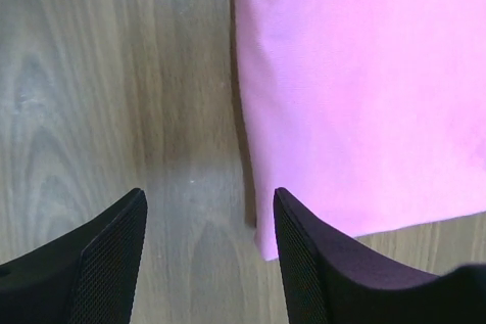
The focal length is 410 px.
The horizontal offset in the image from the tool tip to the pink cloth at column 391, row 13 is 7.9 cm to the right.
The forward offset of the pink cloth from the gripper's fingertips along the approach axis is 7.5 cm.
